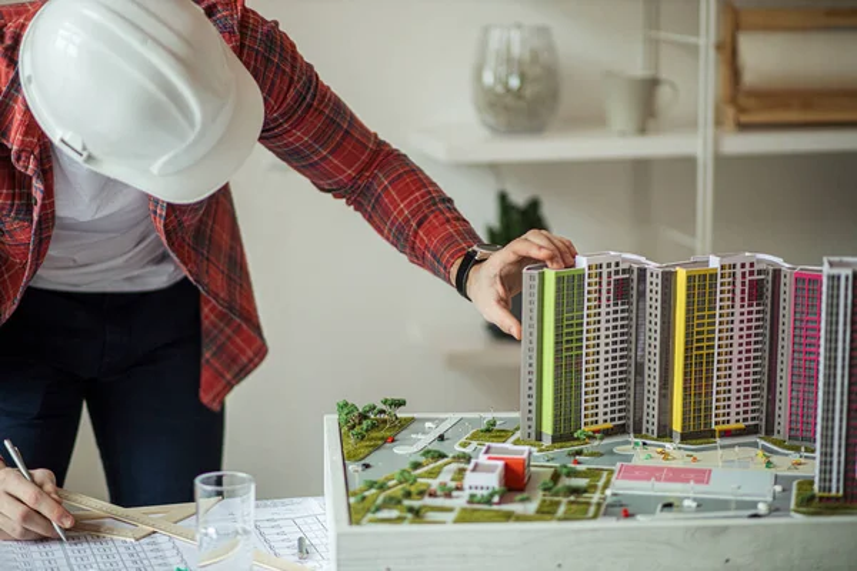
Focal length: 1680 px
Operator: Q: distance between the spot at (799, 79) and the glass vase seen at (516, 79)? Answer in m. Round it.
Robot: 0.7m
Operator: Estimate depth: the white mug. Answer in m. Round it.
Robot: 3.3m
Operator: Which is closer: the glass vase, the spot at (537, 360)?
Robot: the spot at (537, 360)
